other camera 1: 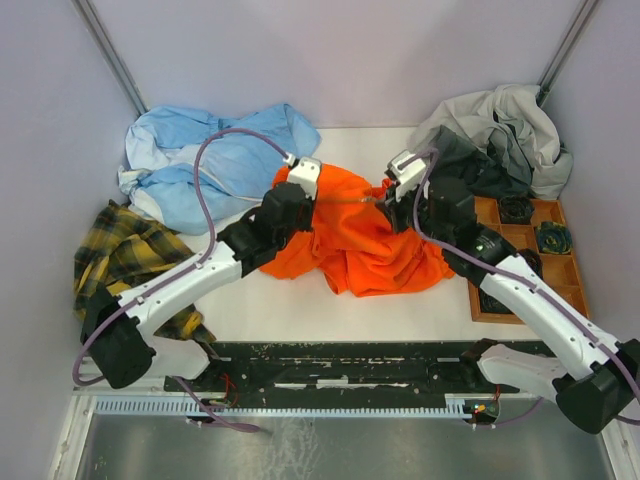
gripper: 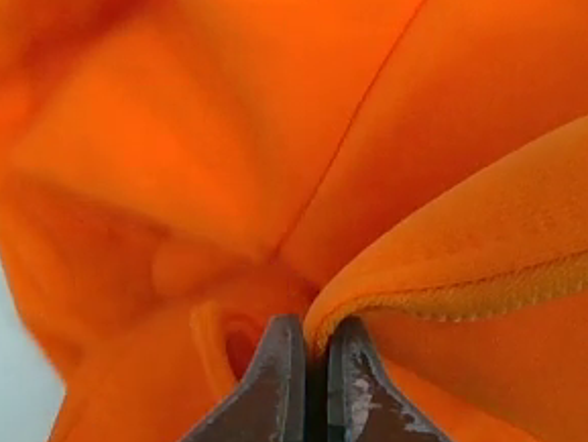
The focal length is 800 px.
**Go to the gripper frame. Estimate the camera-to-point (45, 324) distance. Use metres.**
~0.350 m

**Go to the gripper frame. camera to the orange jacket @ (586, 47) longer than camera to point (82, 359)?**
no

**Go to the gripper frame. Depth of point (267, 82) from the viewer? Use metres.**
~0.250 m

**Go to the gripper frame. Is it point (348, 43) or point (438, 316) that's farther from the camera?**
point (348, 43)

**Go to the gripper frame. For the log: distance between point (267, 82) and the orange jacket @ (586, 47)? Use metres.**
~0.096 m

